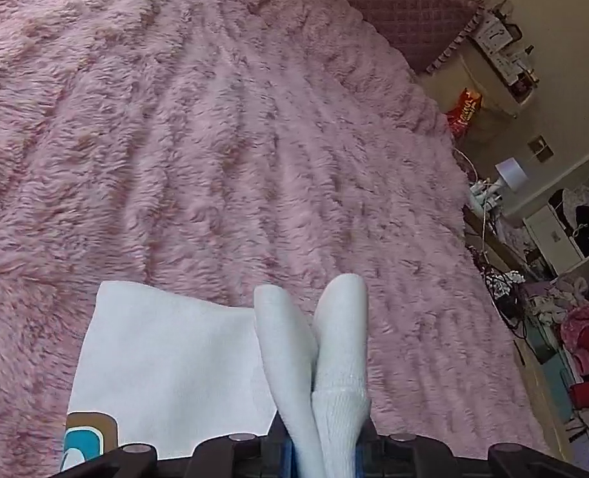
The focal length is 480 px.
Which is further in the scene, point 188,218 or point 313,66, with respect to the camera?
point 313,66

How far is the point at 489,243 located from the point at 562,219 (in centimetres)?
135.3

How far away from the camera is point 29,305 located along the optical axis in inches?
9.61

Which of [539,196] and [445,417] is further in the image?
[539,196]

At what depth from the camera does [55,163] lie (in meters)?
0.327

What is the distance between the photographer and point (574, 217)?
92.25 inches

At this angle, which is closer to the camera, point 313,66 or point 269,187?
point 269,187

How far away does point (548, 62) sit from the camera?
1.969 m

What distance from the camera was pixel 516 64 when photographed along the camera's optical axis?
5.944 feet

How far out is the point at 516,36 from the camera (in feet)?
5.809

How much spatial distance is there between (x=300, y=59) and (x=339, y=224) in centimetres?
66.5

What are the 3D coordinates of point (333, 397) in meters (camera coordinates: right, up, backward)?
(0.010, -0.040, -0.116)

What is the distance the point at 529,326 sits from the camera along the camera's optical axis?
7.001ft

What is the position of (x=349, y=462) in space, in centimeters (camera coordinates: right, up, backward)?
(1.3, -5.2, -10.4)

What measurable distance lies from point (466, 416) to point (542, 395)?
26.55 inches

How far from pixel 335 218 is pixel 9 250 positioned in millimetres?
425

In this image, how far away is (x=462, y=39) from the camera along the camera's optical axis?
168.0cm

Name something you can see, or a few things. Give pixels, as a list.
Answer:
- white shirt [171, 362]
